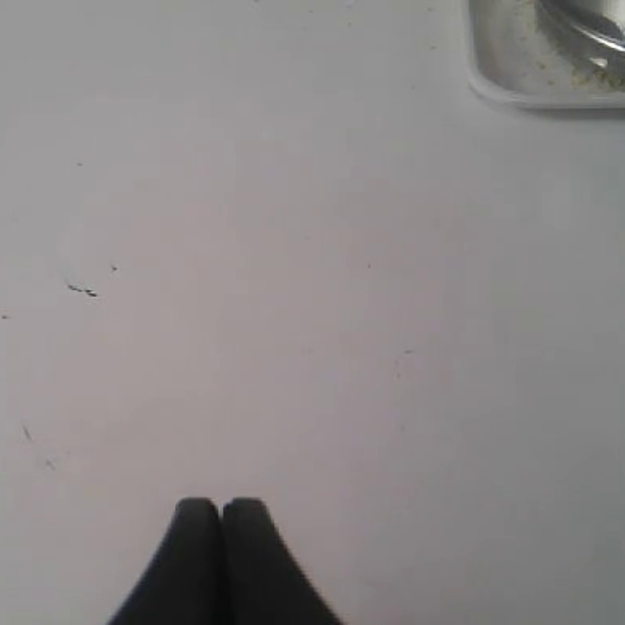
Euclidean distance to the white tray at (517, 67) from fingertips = 35 centimetres
